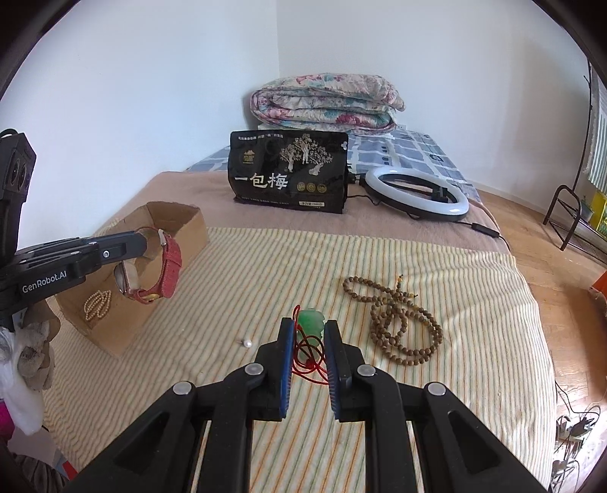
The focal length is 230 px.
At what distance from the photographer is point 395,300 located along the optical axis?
268 mm

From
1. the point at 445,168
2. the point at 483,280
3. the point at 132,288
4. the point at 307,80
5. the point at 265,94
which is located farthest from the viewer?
the point at 265,94

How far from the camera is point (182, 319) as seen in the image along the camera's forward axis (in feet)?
0.850

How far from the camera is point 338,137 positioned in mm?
356

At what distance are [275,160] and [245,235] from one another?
0.156 m

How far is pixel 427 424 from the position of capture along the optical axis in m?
0.049

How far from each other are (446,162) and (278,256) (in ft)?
2.858

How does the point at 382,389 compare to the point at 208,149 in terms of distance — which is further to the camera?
the point at 208,149

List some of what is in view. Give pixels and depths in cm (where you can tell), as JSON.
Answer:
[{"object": "small loose pearl", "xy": [247, 344], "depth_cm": 23.7}, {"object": "black snack bag", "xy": [288, 175], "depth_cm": 41.1}, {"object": "box", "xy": [178, 224]}, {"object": "folded quilt", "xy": [326, 102], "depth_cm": 91.7}, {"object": "green jade pendant", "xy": [310, 321], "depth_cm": 12.1}, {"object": "striped cloth", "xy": [266, 266], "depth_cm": 32.5}]

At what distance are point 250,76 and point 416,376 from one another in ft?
4.632

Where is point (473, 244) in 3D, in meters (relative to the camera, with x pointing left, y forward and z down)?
(-0.313, 0.350, -0.037)

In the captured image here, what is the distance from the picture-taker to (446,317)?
0.807ft

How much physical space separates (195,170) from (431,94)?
1.455 m

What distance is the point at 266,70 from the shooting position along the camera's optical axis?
3.438 ft

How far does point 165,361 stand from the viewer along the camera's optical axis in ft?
0.705

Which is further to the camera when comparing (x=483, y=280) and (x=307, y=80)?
(x=307, y=80)

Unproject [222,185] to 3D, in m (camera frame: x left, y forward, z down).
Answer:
(0.210, 0.547, -0.200)

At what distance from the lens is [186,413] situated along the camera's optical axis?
50 millimetres
